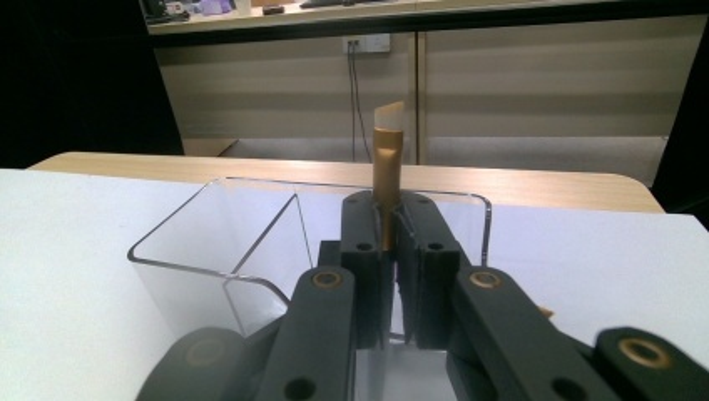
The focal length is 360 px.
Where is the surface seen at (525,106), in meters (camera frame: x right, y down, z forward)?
(0.630, -0.341, 1.325)

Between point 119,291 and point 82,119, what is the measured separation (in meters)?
1.442

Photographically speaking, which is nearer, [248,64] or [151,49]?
[151,49]

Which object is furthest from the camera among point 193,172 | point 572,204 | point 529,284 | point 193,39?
point 193,39

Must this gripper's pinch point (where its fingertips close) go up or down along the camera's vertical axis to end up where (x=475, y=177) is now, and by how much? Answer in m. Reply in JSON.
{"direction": "up", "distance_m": 0.029}

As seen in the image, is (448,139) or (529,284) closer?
(529,284)

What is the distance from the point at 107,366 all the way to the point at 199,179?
0.273 m

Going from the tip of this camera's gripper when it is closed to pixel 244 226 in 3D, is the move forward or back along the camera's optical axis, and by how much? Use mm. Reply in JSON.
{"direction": "forward", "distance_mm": 70}

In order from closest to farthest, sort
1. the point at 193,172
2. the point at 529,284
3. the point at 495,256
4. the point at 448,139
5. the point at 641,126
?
1. the point at 529,284
2. the point at 495,256
3. the point at 193,172
4. the point at 641,126
5. the point at 448,139

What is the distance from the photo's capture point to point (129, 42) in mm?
1135

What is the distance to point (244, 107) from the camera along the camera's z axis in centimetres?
159.0

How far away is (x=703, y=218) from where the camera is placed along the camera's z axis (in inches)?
37.79

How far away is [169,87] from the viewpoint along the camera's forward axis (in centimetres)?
162.6

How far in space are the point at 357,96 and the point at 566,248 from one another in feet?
4.179

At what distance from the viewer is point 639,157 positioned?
5.195 feet

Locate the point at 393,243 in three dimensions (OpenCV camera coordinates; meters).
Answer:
(0.010, 0.012, 0.096)

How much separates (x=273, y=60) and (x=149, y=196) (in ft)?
3.938

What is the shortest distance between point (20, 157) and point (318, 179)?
1.636 meters

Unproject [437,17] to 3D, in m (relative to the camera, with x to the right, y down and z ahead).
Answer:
(0.204, -0.444, 0.884)

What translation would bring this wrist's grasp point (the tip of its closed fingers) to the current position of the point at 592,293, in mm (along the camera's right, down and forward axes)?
(136, 51, 107)

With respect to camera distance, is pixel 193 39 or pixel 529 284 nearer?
pixel 529 284

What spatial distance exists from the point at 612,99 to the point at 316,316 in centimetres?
153.3

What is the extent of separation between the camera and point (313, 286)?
6.7 centimetres

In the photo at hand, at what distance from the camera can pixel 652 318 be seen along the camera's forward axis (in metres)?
0.200

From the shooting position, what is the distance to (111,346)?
22.0 centimetres

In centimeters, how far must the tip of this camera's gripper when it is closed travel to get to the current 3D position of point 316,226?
6.7

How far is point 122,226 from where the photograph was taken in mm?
335
